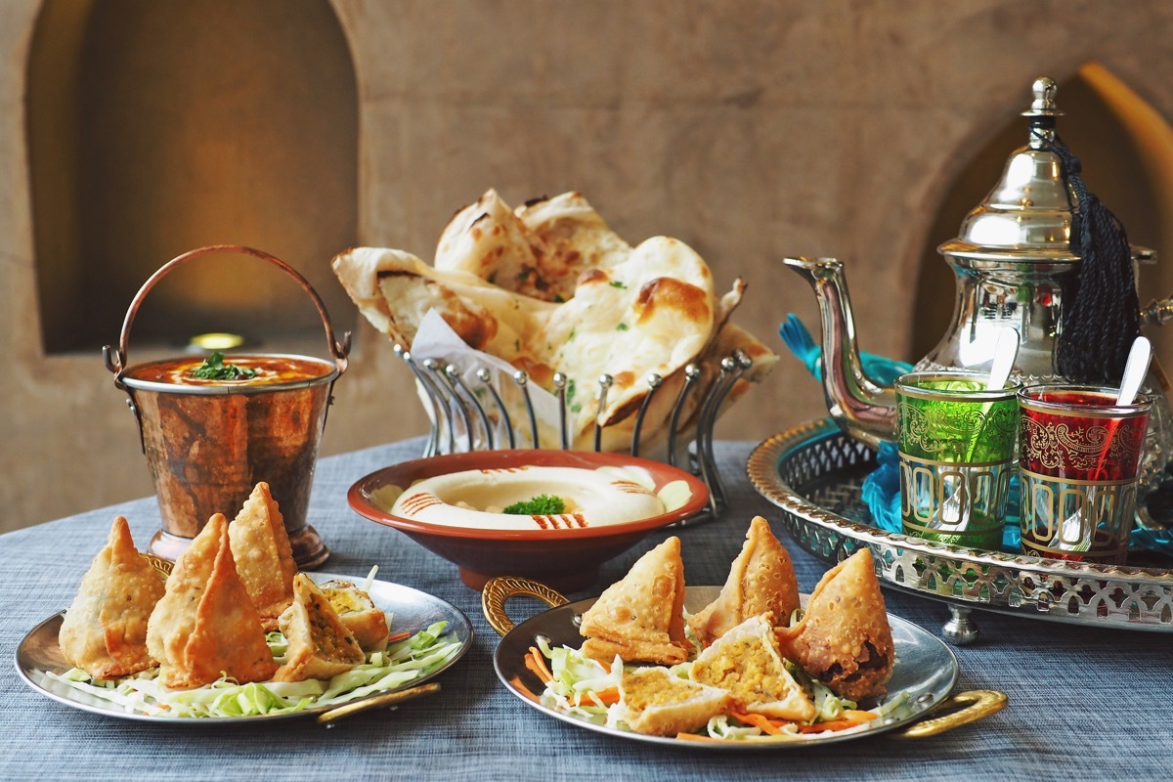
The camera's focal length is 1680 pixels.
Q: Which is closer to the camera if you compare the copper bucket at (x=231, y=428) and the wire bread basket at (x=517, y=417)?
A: copper bucket
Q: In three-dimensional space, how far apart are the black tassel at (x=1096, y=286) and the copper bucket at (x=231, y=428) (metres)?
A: 0.445
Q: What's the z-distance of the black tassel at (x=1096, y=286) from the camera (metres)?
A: 0.856
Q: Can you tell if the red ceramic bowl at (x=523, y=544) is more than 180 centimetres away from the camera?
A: No
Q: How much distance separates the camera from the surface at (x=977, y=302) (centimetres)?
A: 88.6
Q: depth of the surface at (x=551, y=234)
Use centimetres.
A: 110.3
